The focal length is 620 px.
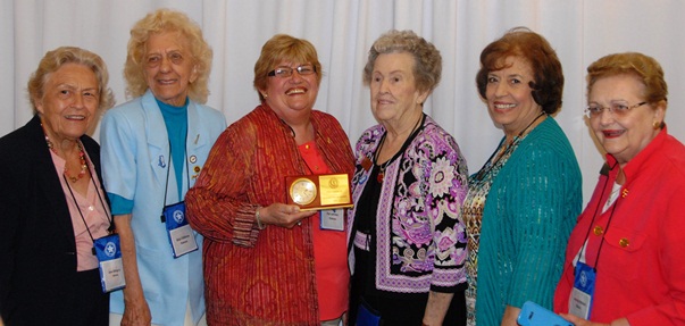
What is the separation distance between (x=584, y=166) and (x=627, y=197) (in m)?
1.59

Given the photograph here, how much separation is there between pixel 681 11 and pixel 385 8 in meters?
1.72

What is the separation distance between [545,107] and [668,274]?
35.0 inches

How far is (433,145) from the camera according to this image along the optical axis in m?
2.77

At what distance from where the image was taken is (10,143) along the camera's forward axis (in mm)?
2729

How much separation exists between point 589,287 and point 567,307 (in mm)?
163

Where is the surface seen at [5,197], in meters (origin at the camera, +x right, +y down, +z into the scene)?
(-1.42, 0.14, 2.62)

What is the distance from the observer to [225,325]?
293 cm

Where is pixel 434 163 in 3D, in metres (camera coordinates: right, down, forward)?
(0.40, 0.00, 2.74)

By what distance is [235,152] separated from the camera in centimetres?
292

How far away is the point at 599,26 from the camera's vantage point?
3688 mm

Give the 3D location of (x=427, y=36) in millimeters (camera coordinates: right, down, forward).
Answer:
(532, -788, 3898)

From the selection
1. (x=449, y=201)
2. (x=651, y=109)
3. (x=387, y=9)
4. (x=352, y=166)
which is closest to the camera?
(x=651, y=109)

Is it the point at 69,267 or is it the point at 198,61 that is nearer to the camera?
the point at 69,267

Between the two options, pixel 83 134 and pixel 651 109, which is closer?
pixel 651 109

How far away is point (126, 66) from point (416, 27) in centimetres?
174

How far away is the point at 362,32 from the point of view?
12.9 ft

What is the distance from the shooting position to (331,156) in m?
3.15

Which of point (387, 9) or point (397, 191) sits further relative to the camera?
point (387, 9)

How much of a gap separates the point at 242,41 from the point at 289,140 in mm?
1365

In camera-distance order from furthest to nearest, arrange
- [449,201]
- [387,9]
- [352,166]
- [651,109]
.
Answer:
[387,9] → [352,166] → [449,201] → [651,109]

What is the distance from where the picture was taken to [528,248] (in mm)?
2422

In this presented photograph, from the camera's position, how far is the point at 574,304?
2.37m
